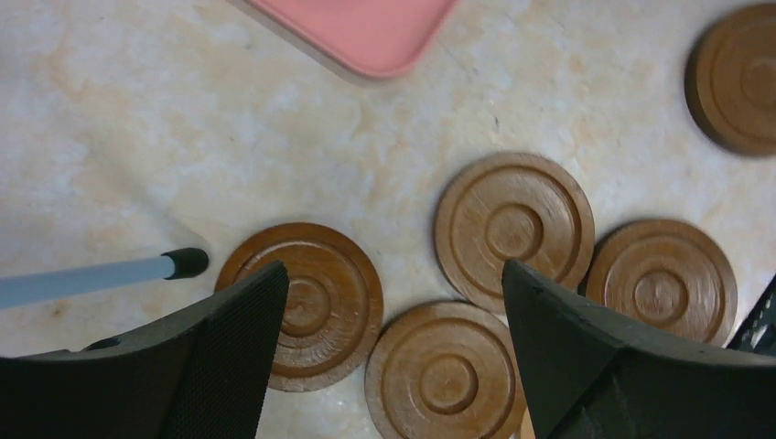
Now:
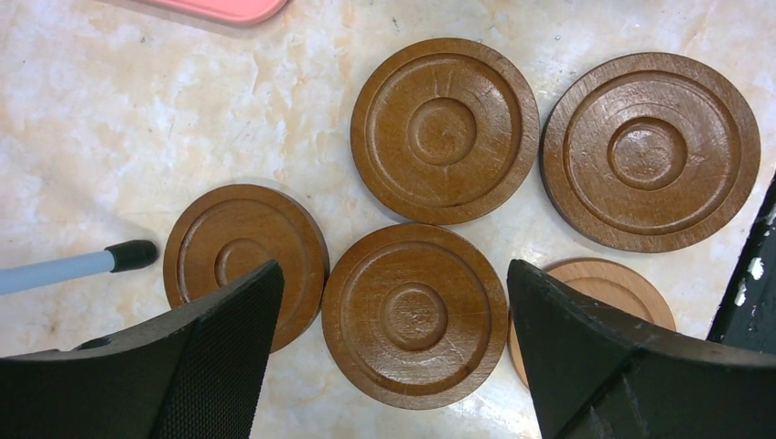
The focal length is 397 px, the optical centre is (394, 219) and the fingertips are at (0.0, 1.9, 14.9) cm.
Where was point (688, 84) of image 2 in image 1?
[701, 254]
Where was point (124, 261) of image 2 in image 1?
[182, 270]
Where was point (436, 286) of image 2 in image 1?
[475, 363]
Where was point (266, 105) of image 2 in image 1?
[360, 155]
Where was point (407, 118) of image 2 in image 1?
[488, 212]
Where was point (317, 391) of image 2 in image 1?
[337, 431]
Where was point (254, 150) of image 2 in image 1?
[337, 193]
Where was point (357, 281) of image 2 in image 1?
[408, 342]
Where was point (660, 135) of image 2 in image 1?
[671, 286]
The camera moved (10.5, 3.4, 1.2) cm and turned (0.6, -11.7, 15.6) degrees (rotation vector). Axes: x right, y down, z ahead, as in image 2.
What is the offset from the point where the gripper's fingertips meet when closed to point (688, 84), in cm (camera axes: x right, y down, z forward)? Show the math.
In image 1: (701, 254)
Lens distortion: small
Corrected for the turn = (701, 254) rotated by (-0.6, 11.7, -15.6) degrees = (855, 152)
Disparity in x = 855 - 688 = 167 px
Pixels from centre = 855 - 394 = 461 px
Depth = (focal length × move right - pixels from centre × move ahead) / disparity = (397 × 10.5 - 461 × 1.2) / 167 = (4168.5 - 553.2) / 167 = 3615.3 / 167 = 21.6 cm
Right of the camera ≈ 16.2 cm
Down from the camera ≈ -7.5 cm
From the fingertips = (right, down, depth) - fingertips = (16.2, -7.5, 21.6) - (0.0, 1.9, 14.9) = (16.2, -9.4, 6.7) cm
Between the fingers? no
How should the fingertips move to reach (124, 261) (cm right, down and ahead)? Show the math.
In image 1: (182, 270)
Lens distortion: small
Corrected for the turn = (182, 270) rotated by (-0.6, 11.7, -15.6) degrees = (296, 311)
Disparity in x = 296 - 124 = 172 px
Pixels from centre = 296 - 394 = -98 px
Depth = (focal length × move right - pixels from centre × move ahead) / disparity = (397 × 10.5 - (-98) × 1.2) / 172 = (4168.5 - (-117.6)) / 172 = 4286.1 / 172 = 24.9 cm
Right of the camera ≈ -17.2 cm
Down from the camera ≈ 2.6 cm
From the fingertips = (right, down, depth) - fingertips = (-17.2, 2.6, 24.9) - (0.0, 1.9, 14.9) = (-17.2, 0.7, 10.0) cm
Between the fingers? no
